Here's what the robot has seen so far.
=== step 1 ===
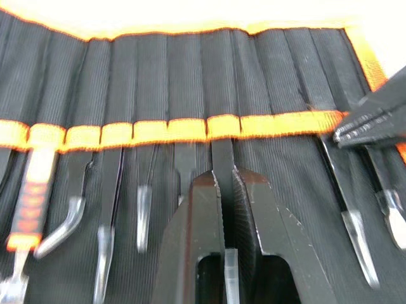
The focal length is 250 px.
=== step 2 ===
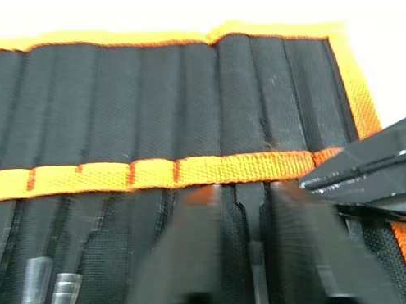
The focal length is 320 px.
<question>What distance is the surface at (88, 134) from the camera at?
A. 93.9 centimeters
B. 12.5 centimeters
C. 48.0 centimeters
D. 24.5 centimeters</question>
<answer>B</answer>
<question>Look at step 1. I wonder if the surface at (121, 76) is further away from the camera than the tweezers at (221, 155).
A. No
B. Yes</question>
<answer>B</answer>
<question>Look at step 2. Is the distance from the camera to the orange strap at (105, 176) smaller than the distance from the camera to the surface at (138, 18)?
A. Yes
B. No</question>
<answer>A</answer>
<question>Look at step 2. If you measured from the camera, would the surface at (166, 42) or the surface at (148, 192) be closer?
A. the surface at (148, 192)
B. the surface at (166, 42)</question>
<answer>A</answer>
